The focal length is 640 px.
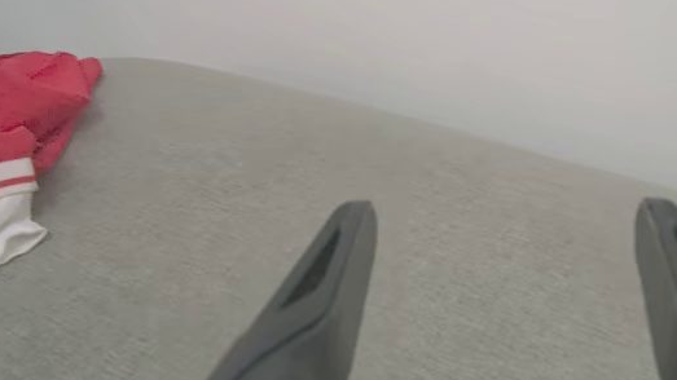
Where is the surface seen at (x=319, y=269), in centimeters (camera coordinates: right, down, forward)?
(-0.2, 1.1, 9.5)

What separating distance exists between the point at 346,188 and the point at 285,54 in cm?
35.8

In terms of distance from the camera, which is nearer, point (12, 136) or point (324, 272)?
point (324, 272)

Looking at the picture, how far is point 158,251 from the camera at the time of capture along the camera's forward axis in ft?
1.177

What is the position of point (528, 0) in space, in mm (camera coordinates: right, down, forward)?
(161, -162, 523)

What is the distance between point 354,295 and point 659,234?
4.5cm

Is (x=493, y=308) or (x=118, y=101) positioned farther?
(x=118, y=101)

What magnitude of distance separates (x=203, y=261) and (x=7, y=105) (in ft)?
0.598

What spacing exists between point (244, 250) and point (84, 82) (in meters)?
0.249

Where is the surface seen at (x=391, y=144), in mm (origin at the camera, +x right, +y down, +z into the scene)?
(35, -30, 438)

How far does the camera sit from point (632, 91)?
508 millimetres

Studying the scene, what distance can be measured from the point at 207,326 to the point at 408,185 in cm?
14.0

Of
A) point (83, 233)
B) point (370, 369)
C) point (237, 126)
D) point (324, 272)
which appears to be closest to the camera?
point (324, 272)

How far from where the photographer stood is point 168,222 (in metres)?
0.379

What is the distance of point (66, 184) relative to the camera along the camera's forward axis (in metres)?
0.427

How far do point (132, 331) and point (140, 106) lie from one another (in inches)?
9.90

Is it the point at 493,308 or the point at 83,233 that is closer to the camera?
the point at 493,308

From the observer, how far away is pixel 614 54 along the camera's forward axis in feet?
1.648

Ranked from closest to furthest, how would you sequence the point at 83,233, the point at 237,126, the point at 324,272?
1. the point at 324,272
2. the point at 83,233
3. the point at 237,126

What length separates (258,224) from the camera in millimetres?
369

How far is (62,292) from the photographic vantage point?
34.1 centimetres

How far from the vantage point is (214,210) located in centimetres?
38.5

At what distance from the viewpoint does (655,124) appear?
0.511 meters
